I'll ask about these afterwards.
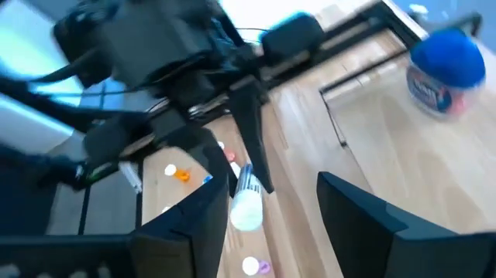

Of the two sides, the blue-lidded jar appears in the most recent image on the right.
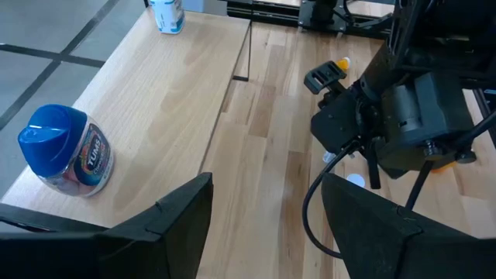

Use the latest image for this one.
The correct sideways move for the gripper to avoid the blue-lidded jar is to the right.
